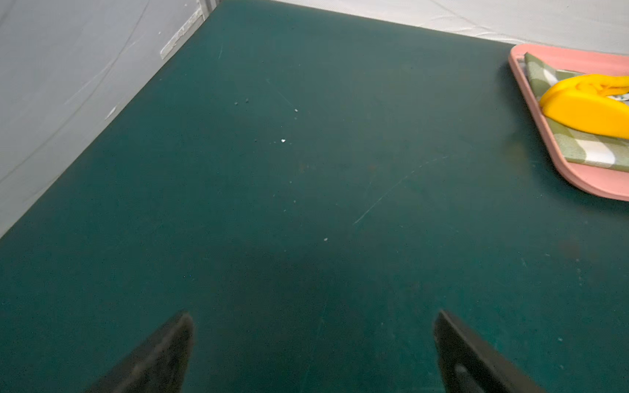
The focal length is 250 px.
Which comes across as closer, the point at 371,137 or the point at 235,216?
the point at 235,216

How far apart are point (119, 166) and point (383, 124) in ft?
0.779

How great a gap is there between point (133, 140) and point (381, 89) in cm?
25.0

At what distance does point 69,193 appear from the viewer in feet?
0.627

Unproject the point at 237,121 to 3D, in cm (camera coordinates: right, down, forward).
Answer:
(-7.5, -6.8, 23.7)

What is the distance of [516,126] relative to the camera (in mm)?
246

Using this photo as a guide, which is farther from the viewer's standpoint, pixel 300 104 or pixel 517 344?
pixel 300 104

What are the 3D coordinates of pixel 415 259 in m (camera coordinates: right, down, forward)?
(0.070, 0.041, 0.173)

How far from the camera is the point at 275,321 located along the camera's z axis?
0.493 ft

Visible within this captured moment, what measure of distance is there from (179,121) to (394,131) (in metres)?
0.206

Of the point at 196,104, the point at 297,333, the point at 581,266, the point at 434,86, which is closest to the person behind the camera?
the point at 297,333

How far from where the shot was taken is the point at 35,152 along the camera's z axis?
0.757ft

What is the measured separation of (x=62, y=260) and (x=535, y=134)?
402mm

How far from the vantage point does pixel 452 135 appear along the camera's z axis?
23.7 centimetres

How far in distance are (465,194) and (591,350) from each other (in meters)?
0.111

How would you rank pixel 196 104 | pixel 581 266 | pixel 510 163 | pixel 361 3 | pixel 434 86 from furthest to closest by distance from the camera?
pixel 361 3
pixel 434 86
pixel 196 104
pixel 510 163
pixel 581 266

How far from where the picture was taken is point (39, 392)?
0.427ft

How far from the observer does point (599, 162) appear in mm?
209

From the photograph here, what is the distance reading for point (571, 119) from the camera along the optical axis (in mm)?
226

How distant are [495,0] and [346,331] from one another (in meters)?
0.426

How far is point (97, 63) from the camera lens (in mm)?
277

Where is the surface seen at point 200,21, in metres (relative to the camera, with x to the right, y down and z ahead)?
(-0.193, -0.277, 0.410)

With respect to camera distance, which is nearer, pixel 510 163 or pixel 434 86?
pixel 510 163
